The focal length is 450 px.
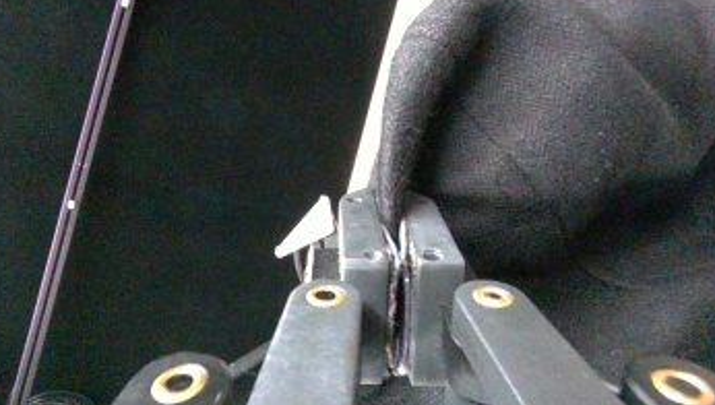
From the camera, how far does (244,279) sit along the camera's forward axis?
1373 millimetres

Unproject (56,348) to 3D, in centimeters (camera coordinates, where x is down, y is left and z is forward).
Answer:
(38.7, 79.9, 116.6)

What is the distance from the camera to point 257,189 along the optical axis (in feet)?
4.35

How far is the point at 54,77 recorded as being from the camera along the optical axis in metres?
1.02

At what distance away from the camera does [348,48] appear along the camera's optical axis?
136.5cm

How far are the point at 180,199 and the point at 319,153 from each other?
43.0 centimetres

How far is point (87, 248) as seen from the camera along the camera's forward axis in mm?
1148

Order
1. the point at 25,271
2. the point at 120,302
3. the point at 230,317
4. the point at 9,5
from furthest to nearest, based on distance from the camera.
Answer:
the point at 230,317 → the point at 120,302 → the point at 25,271 → the point at 9,5

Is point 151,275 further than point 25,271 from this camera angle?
Yes

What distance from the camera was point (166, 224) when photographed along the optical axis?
1227 mm

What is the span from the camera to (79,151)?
41.72 inches

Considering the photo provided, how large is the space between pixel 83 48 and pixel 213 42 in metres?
0.31

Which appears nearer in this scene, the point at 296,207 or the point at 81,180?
the point at 81,180

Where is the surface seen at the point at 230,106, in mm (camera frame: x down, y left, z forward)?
(-268, 355, 1239)

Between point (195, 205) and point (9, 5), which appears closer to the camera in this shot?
point (9, 5)

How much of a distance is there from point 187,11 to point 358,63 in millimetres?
515

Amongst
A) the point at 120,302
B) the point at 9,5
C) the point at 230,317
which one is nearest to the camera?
the point at 9,5

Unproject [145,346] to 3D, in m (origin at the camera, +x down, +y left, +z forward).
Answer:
(0.414, 0.611, 1.278)

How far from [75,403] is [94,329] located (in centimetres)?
21.6

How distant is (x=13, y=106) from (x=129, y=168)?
280 millimetres

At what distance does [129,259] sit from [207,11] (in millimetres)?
697

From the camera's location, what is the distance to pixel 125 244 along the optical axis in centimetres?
118.9

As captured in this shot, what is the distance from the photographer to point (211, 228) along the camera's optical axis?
1.29 m
